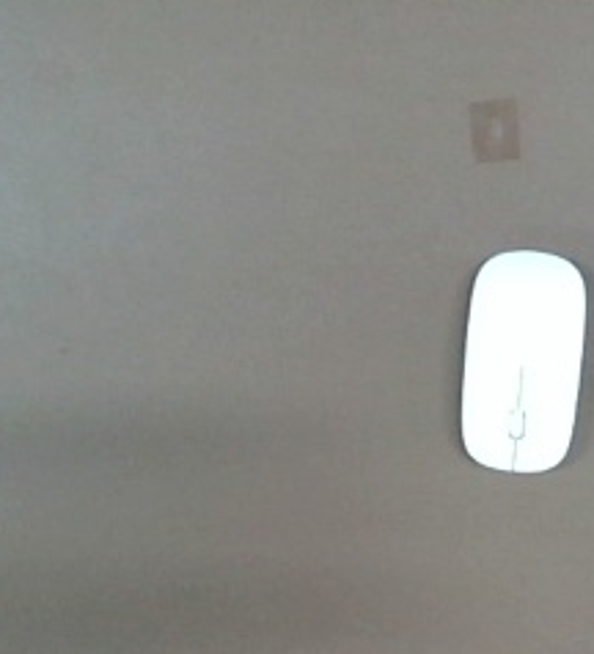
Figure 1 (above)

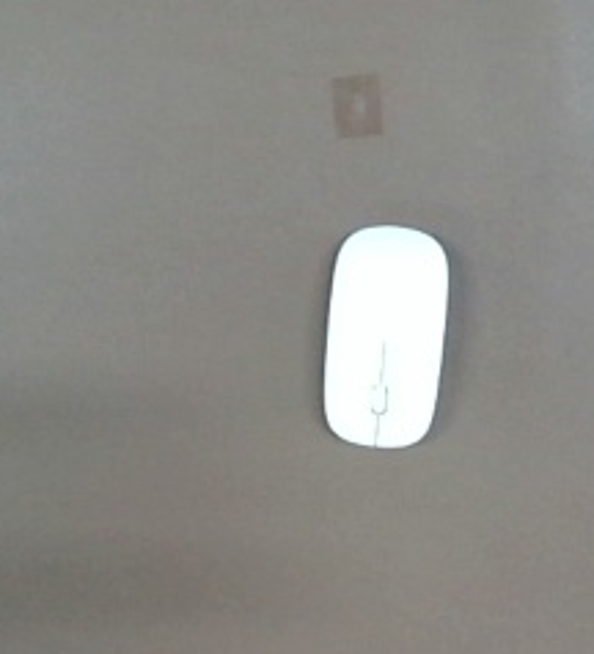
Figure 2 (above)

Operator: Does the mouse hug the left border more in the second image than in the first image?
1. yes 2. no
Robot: 1.
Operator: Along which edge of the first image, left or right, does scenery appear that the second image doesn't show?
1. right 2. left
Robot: 2.
